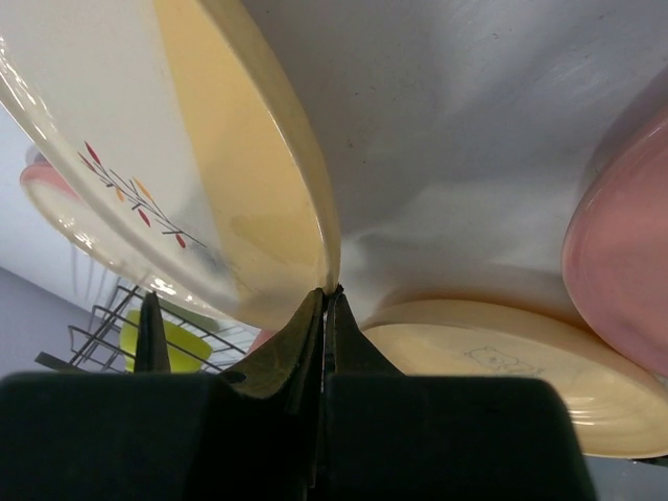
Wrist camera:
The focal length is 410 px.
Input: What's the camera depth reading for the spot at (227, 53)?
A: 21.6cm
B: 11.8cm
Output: B: 11.8cm
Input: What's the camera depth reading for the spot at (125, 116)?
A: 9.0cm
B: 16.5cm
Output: B: 16.5cm
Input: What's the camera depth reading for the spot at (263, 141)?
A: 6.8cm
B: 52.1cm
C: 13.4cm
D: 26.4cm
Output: C: 13.4cm
